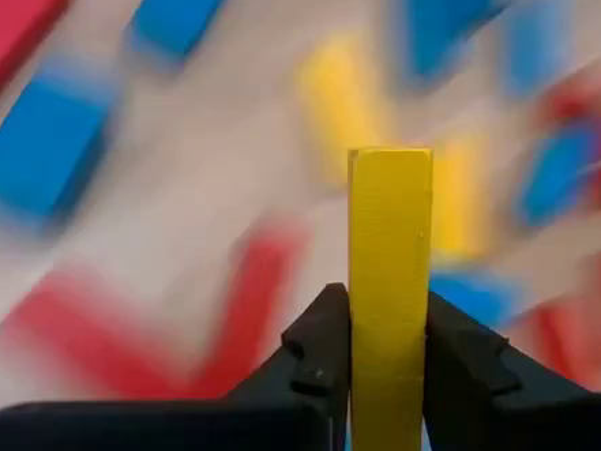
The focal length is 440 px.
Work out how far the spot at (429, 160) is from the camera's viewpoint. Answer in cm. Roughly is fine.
7 centimetres
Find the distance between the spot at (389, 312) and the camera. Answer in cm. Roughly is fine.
8 centimetres
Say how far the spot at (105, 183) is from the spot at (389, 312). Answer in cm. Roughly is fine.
18 centimetres
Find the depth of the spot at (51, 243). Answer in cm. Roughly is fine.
20 centimetres
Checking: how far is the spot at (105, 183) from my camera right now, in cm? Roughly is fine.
21 centimetres
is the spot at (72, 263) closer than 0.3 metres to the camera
Yes
